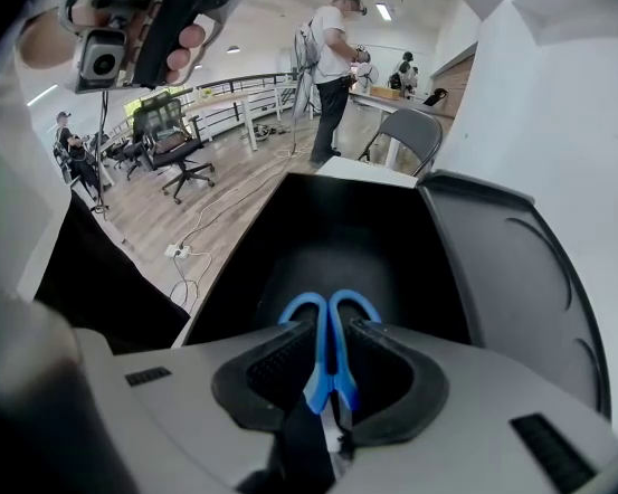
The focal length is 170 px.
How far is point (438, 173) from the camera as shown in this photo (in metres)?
0.099

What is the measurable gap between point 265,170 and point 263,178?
0.168 meters

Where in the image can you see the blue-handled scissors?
(325, 361)

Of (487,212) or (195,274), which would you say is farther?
(195,274)

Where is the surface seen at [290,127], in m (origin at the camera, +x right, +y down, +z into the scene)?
(-0.386, -2.100, 2.620)

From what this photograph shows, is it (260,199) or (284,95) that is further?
(284,95)

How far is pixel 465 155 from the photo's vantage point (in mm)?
574

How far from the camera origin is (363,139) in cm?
232.5

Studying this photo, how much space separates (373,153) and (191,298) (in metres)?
2.544

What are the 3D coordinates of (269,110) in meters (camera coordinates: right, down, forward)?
(-1.028, -3.250, 3.353)

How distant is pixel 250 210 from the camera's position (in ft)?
4.462

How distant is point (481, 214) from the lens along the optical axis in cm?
8.4

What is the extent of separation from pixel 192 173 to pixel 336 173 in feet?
6.457

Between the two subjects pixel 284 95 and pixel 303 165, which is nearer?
pixel 303 165

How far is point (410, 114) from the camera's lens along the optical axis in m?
0.633

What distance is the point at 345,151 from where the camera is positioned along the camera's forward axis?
204.5 centimetres

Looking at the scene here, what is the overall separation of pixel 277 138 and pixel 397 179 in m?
2.695

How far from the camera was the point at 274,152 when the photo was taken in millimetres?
2021
